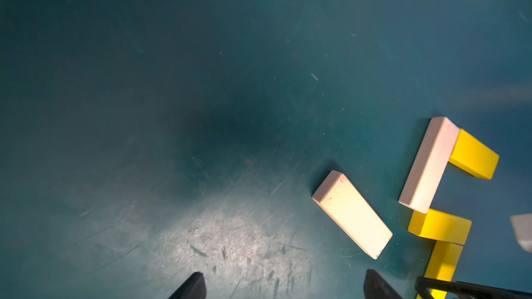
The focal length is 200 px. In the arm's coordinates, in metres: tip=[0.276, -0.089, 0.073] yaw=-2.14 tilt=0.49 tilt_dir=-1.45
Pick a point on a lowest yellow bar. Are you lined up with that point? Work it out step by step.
Lowest yellow bar: pixel (443, 261)
Where the gripper would land: (256, 208)
Gap right in the picture ≈ 0.214 m
Gap up in the picture ≈ -0.096 m
Picture right, in the arm's axes = (cos(yaw), sin(yaw)) = (cos(-2.14), sin(-2.14)) = (-0.539, -0.842)
Picture up, in the arm's axes = (-sin(yaw), cos(yaw)) = (0.842, -0.539)
Move = gap right × picture right + gap up × picture up = 0.214 × (-0.539, -0.842) + (-0.096) × (0.842, -0.539) = (-0.196, -0.128) m
Target = tip + move = (0.276, -0.089) + (-0.196, -0.128) = (0.080, -0.217) m
Length of the move = √((-0.196)² + (-0.128)²) = 0.234 m
Lined up (within 0.02 m)? 0.234 ≥ 0.02, so no
